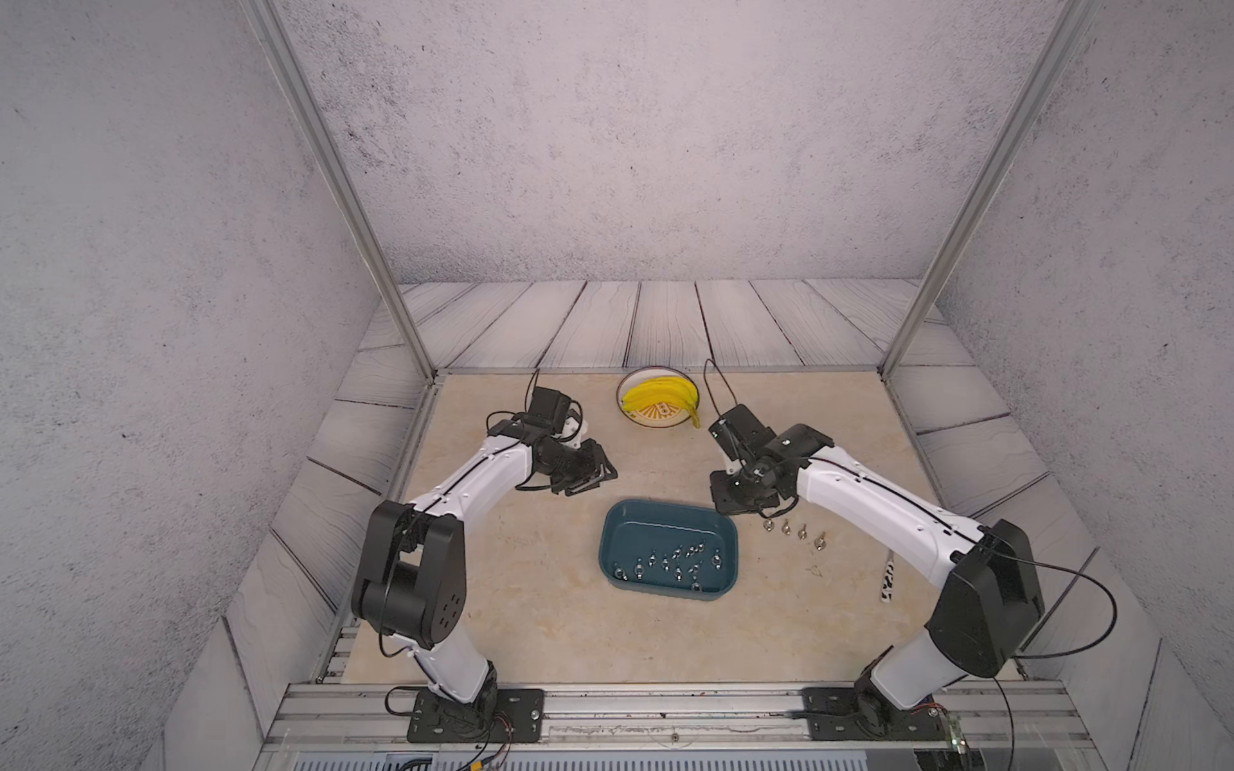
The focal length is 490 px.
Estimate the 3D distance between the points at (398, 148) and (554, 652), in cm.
92.4
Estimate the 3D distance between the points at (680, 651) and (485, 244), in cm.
86.8
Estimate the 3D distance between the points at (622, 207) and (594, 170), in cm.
8.8
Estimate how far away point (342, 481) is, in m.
0.917
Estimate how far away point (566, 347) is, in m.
1.223
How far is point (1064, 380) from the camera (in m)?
0.763
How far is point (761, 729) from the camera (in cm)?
73.6
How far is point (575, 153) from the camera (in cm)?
88.2
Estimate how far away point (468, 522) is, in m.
0.520
